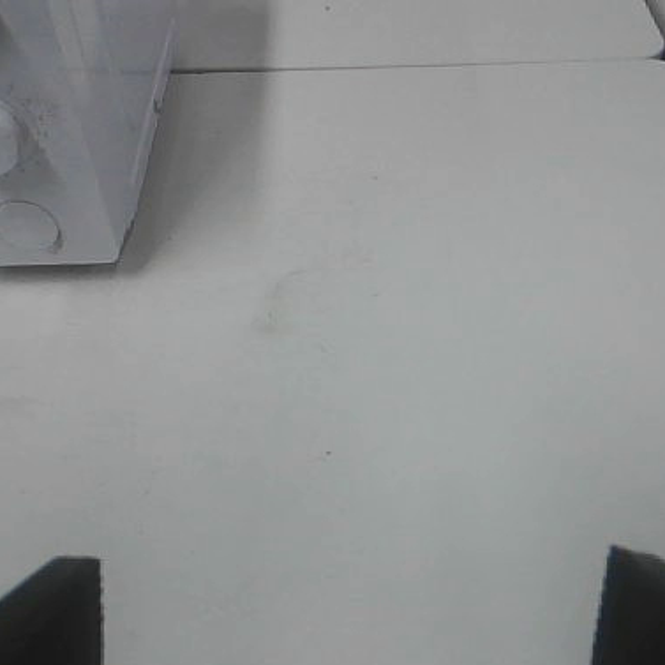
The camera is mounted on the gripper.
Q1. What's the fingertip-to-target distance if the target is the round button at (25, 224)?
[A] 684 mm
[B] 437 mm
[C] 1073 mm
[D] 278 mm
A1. B

